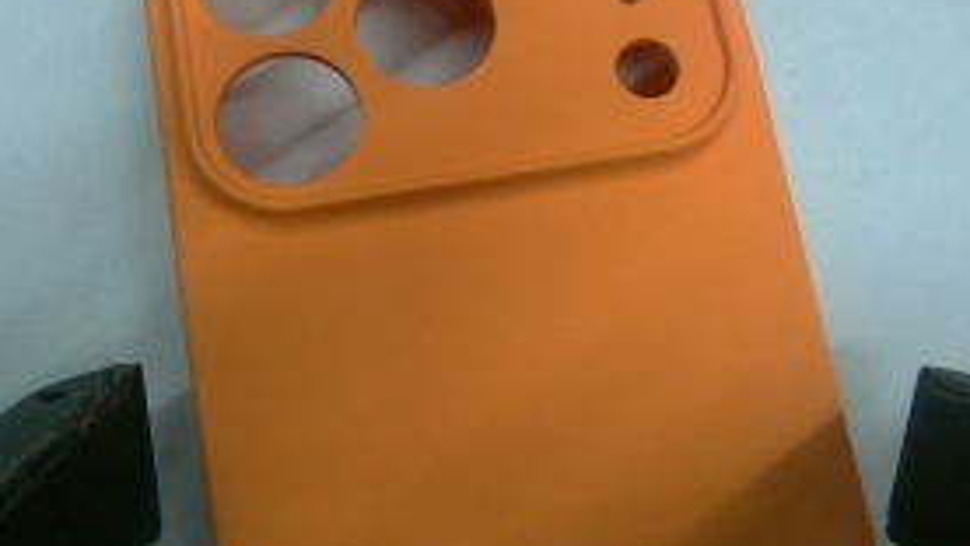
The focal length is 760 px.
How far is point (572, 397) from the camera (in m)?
0.087
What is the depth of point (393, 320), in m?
0.088
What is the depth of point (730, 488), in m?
0.087
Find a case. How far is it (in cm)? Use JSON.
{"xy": [520, 414], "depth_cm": 8.7}
